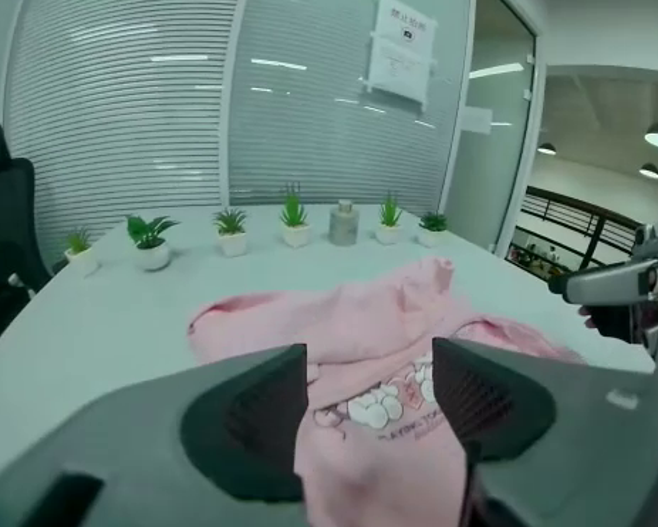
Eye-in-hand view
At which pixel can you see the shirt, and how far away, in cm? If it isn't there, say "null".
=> (x=380, y=321), 23 cm
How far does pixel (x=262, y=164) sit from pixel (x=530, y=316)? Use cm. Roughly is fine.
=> ~90 cm
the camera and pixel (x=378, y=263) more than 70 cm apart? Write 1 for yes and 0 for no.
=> 0
